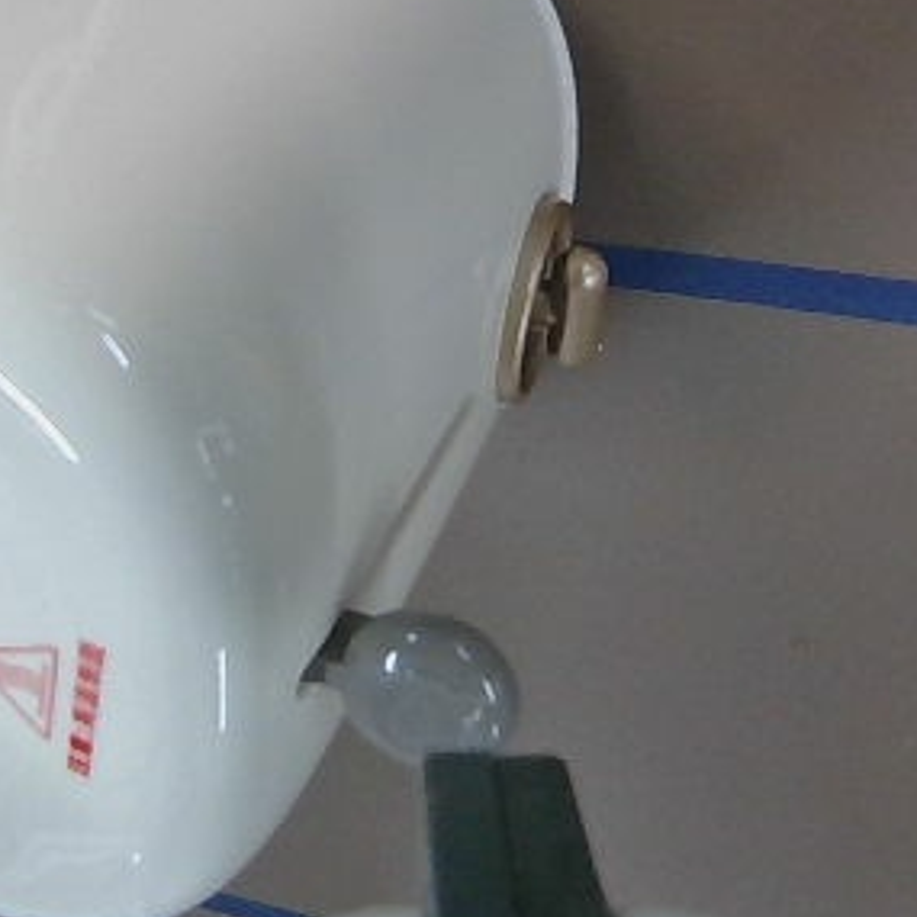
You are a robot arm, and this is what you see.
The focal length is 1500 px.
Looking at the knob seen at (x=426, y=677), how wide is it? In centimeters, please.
2.6 centimeters

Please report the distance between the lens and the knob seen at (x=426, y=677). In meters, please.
0.192 meters

